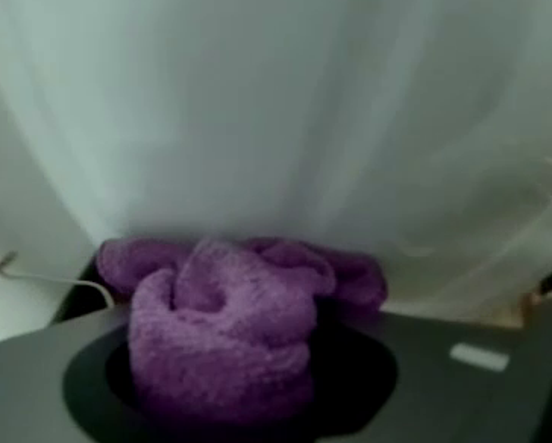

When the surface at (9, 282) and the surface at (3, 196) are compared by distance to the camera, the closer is the surface at (3, 196).
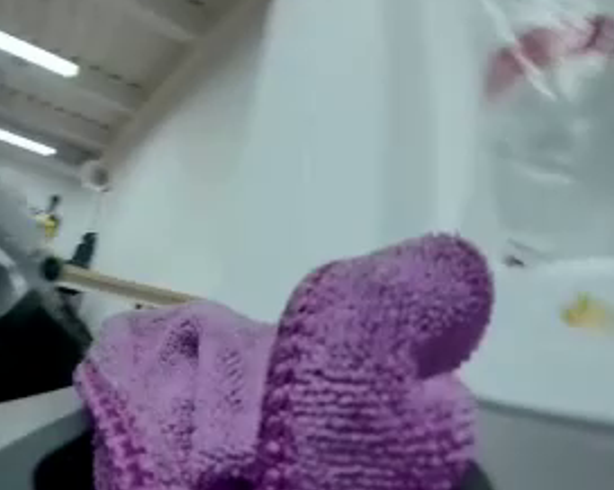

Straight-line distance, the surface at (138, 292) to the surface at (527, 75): 1.207 metres.
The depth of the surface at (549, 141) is 0.320 metres.
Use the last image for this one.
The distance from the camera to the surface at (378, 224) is 0.662 metres.
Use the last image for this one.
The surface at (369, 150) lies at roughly 0.729 metres from the camera.
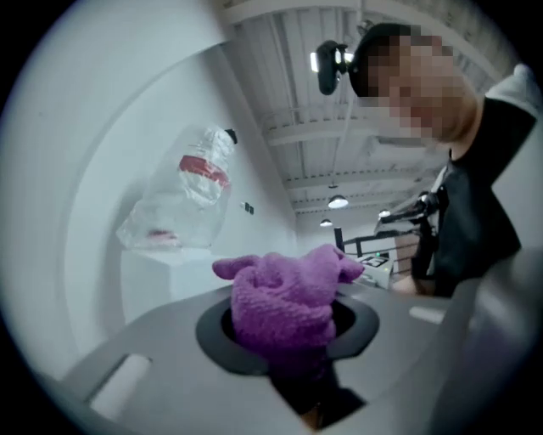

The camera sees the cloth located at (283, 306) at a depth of 0.060 metres.
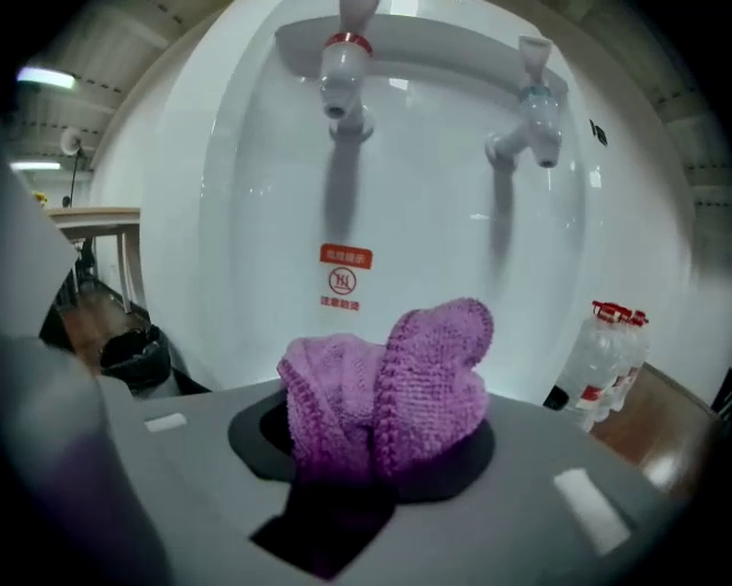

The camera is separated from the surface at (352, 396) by 0.058 metres.
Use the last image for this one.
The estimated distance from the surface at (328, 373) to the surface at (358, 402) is 0.016 metres.
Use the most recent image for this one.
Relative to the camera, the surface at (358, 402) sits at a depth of 0.057 metres.
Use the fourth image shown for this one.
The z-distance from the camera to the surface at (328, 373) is 0.063 metres.
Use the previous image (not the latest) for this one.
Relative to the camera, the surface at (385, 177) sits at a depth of 2.995 metres.
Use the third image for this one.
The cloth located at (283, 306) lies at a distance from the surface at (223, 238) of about 1.021 metres.
